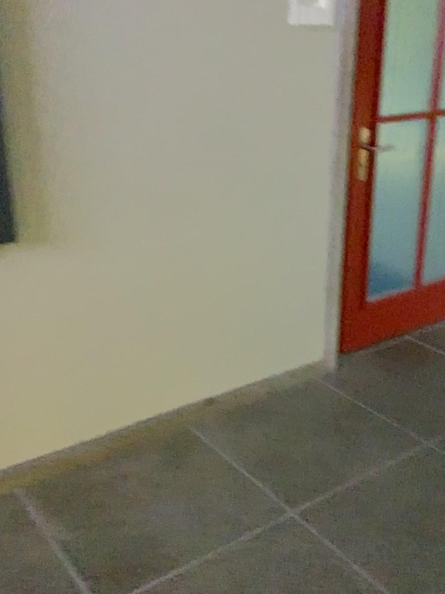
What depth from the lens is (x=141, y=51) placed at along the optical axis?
2235 mm

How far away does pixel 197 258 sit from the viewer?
2.64 meters

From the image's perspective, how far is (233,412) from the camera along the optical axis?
2.85 m

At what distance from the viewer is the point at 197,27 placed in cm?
233

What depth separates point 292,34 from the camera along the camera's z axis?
8.44 ft

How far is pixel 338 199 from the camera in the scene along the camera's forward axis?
10.1ft

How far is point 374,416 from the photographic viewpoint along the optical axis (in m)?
2.83

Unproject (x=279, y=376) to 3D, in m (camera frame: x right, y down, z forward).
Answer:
(0.25, 0.35, 3.08)

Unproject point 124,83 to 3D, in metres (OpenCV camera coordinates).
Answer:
(-0.32, -0.69, 2.24)

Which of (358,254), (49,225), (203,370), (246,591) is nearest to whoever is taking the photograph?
(246,591)

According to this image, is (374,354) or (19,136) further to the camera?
(374,354)

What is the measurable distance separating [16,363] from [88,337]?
261mm

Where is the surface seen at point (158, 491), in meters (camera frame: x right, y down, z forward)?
(-0.22, 0.65, 2.38)

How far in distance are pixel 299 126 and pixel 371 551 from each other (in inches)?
62.1

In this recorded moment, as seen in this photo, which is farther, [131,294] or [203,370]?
[203,370]

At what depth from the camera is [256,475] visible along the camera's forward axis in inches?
97.2

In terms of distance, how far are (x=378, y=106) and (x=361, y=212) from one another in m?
1.06

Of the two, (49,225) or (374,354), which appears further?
(374,354)

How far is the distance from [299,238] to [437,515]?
3.99ft

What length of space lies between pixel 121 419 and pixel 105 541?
1.86ft

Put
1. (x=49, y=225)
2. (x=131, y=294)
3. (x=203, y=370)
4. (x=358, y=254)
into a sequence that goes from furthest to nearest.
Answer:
(x=358, y=254) > (x=203, y=370) > (x=131, y=294) > (x=49, y=225)

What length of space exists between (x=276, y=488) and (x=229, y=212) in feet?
3.36

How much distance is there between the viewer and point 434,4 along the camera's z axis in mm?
3621
